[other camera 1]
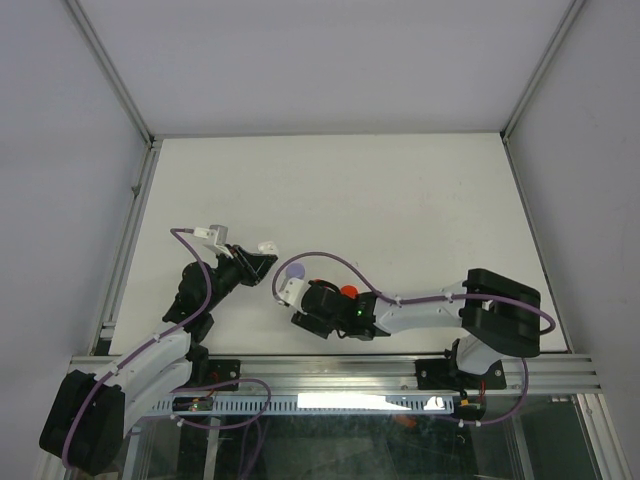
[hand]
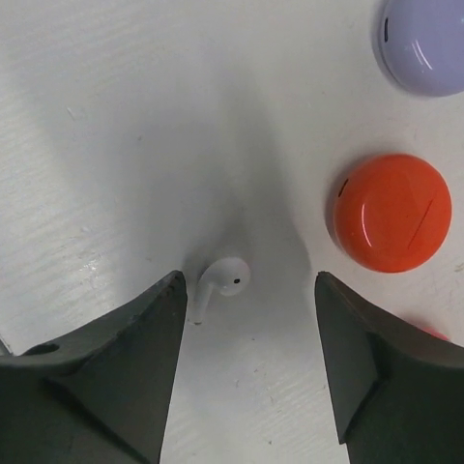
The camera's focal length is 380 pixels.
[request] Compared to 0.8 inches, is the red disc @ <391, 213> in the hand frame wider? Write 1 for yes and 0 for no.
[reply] 1
